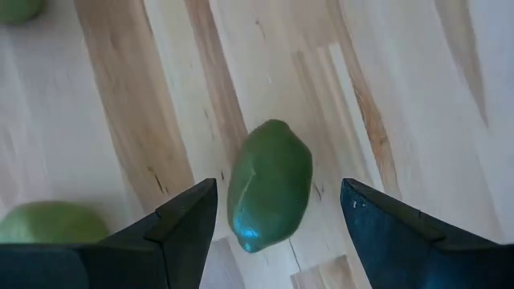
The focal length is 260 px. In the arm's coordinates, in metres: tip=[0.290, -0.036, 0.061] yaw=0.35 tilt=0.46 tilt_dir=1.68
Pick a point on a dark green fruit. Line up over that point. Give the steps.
Dark green fruit: pixel (271, 171)
Spot straight below the gripper: (272, 188)
Error right in the image ≈ -0.001 m
Error up in the image ≈ 0.009 m
Image right, in the arm's axes = (cos(yaw), sin(yaw)) = (cos(0.35), sin(0.35)) = (0.939, 0.343)
Image up, in the arm's axes = (-sin(yaw), cos(yaw)) = (-0.343, 0.939)
Move = error right × image right + error up × image up = -0.001 × (0.939, 0.343) + 0.009 × (-0.343, 0.939) = (-0.004, 0.008) m
New position = tip + move = (0.290, -0.036) + (-0.004, 0.008) = (0.286, -0.028) m
Distance to move = √((-0.004)² + 0.008²) = 0.009 m
Lined up before the move (within 0.02 m)? 0.009 < 0.02, so yes
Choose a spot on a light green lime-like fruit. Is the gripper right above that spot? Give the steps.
Light green lime-like fruit: pixel (42, 221)
Spot straight below the gripper: (272, 188)
Error right in the image ≈ -0.120 m
Error up in the image ≈ -0.017 m
Image right, in the arm's axes = (cos(yaw), sin(yaw)) = (cos(0.35), sin(0.35)) = (0.939, 0.343)
Image up, in the arm's axes = (-sin(yaw), cos(yaw)) = (-0.343, 0.939)
Move = error right × image right + error up × image up = -0.120 × (0.939, 0.343) + (-0.017) × (-0.343, 0.939) = (-0.107, -0.057) m
New position = tip + move = (0.290, -0.036) + (-0.107, -0.057) = (0.183, -0.093) m
Distance to move = √((-0.107)² + (-0.057)²) = 0.121 m
Lined up (within 0.02 m)? 0.121 ≥ 0.02, so no
